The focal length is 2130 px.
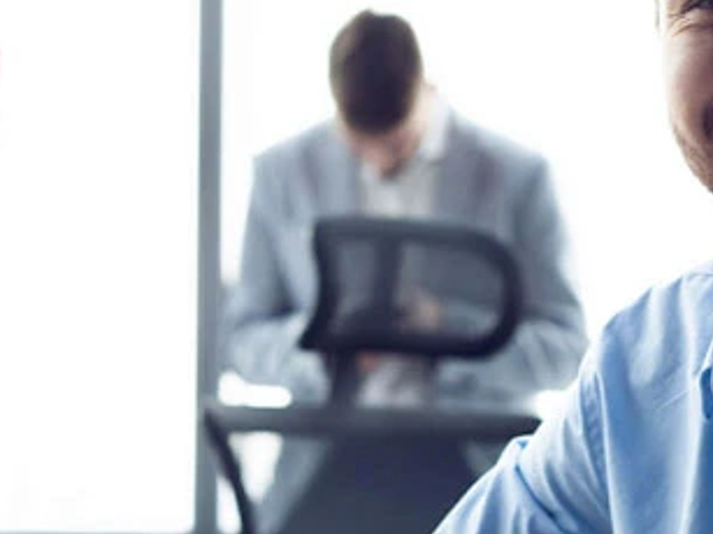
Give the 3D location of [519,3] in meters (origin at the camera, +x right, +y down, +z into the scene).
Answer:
(0.35, -0.57, 4.58)

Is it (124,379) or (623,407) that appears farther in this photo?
(124,379)

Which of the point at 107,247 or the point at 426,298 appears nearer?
the point at 426,298

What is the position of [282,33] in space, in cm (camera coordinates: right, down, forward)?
(-16, -51, 469)

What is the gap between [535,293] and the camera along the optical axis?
3679 mm

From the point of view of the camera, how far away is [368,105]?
370cm

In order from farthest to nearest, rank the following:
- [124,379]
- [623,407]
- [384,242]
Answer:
[124,379] → [384,242] → [623,407]

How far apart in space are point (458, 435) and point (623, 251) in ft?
5.41

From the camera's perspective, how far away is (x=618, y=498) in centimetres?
140

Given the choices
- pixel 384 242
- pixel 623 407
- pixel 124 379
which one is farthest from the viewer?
pixel 124 379

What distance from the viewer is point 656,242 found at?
4.52 meters

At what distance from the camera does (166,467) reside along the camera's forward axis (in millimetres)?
4645

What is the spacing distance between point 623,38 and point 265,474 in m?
1.82

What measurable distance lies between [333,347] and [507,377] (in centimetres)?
33

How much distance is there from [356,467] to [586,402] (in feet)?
5.08

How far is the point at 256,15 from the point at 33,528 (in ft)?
4.03

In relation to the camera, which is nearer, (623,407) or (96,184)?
(623,407)

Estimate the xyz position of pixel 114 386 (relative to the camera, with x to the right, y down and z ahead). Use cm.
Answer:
(-52, 26, 462)

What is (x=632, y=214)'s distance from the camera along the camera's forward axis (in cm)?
452

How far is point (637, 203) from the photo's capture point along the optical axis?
4524 millimetres

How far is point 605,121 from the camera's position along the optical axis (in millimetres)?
4526

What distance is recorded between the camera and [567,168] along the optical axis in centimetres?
452

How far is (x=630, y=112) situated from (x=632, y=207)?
203 millimetres
